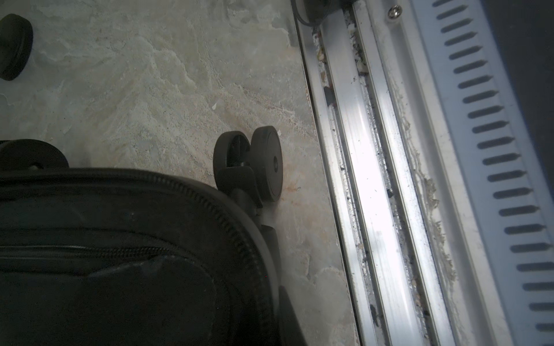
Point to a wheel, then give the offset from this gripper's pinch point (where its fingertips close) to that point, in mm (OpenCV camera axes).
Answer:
(263, 161), offset (-5, -61, 35)

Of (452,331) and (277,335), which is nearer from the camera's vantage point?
(277,335)

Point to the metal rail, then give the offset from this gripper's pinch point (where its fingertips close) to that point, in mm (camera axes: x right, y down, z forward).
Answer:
(368, 179), offset (79, -49, 62)

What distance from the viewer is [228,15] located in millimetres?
216

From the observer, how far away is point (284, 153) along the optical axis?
0.18 metres

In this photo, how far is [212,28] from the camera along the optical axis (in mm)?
221

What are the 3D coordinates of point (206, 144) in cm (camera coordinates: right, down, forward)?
(-6.9, -3.4, 20.6)

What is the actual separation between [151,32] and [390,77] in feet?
0.94

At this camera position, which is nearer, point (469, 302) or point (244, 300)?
point (244, 300)

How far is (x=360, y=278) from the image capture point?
152mm

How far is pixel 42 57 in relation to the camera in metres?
0.32

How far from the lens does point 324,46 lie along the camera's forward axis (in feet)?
0.59

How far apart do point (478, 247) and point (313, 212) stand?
0.365ft

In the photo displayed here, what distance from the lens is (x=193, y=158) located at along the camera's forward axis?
0.688ft

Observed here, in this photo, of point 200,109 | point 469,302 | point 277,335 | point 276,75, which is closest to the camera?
point 277,335

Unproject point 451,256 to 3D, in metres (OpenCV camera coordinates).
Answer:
(0.126, 0.051, 0.135)

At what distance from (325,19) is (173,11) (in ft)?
0.63

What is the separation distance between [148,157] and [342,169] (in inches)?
8.53

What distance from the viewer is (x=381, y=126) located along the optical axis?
0.16 m

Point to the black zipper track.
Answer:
(227,227)
